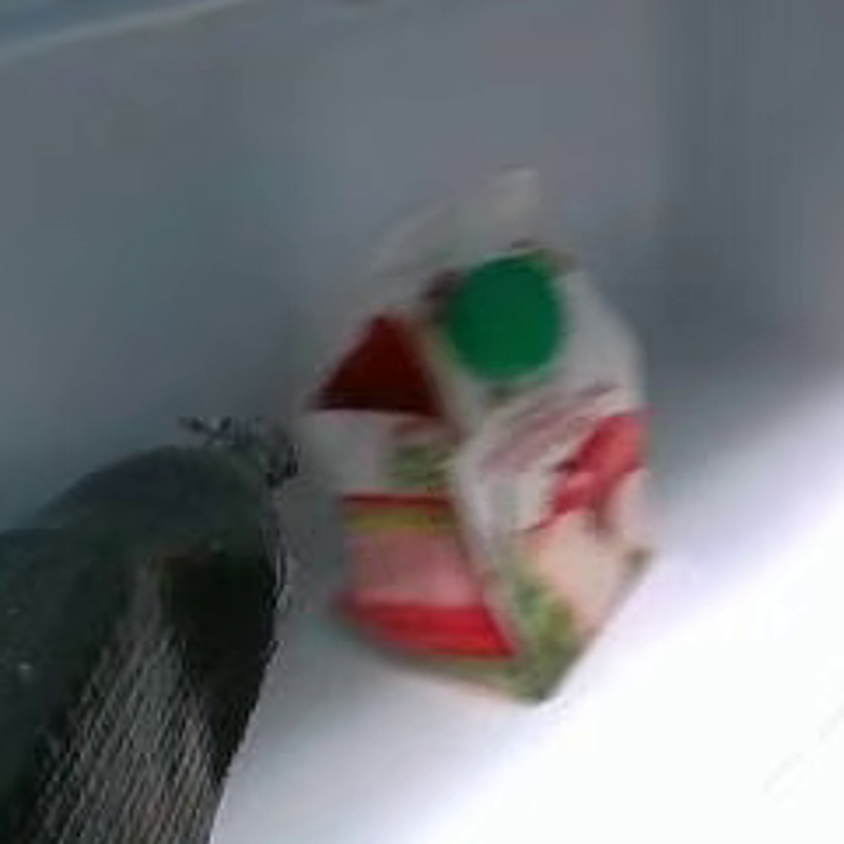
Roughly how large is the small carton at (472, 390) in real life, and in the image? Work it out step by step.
True size ≈ 11.8 cm
Opposite edges: (463, 200), (488, 679)
Apparent size = √((488 - 463)² + (679 - 200)²) = 480 px
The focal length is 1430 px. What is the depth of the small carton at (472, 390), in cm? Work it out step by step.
Distance from the camera = focal length × true size / apparent size = 1430 × 11.8 / 480 = 35.2 cm
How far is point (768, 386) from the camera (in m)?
0.474
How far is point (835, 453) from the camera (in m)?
0.444
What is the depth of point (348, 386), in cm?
33.4
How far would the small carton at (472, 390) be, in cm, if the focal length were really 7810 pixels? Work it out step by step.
Distance from the camera = focal length × true size / apparent size = 7810 × 11.8 / 480 = 192.0 cm
